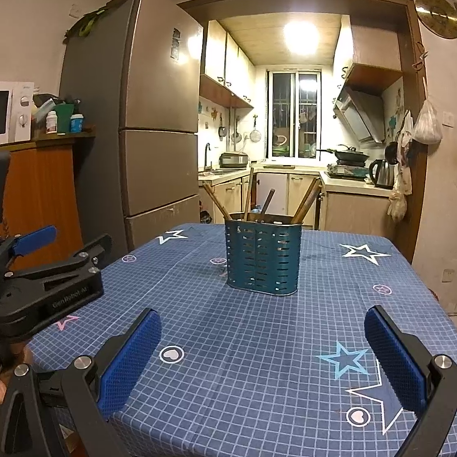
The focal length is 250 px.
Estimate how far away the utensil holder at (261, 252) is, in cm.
47.6
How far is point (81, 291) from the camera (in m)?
0.13
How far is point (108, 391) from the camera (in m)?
0.06
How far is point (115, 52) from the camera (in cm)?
72.4
